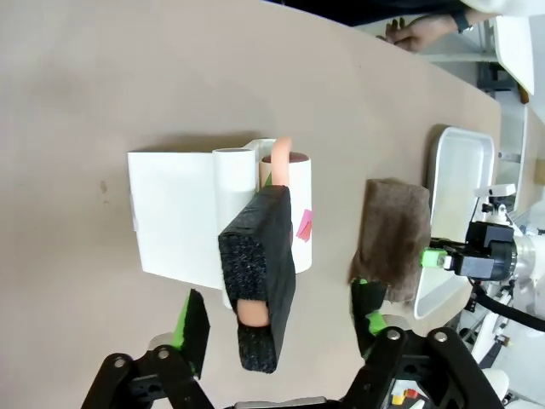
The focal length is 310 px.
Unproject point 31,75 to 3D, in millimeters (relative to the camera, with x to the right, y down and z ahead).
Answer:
(-184, -108, 156)

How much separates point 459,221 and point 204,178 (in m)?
0.59

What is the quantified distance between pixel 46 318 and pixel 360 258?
376 mm

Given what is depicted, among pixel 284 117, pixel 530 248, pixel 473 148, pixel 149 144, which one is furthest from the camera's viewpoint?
pixel 473 148

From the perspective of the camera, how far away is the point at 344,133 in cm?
33.9

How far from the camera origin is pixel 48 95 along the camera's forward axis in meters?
0.17

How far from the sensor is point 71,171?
197mm

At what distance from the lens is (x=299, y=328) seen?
1.254ft

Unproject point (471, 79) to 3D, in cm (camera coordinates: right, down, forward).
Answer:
(188.5, -137.3, 237.4)

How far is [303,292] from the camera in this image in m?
0.37

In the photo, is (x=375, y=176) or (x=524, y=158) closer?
(x=375, y=176)

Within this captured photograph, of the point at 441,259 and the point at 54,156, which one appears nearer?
the point at 54,156

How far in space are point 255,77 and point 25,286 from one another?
0.28 metres

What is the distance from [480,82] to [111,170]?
137.56 inches

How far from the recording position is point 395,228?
15.33 inches

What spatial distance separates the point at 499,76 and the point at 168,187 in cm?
347.8

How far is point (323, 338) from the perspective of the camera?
16.46 inches

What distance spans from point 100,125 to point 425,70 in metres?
0.45

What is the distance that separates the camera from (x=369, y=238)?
1.303ft

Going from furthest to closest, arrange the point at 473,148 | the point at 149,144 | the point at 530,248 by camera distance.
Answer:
the point at 473,148 > the point at 530,248 > the point at 149,144

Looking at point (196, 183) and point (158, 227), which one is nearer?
point (196, 183)

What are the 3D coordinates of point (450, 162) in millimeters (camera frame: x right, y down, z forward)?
(322, -108, 507)

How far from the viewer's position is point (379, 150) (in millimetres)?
380
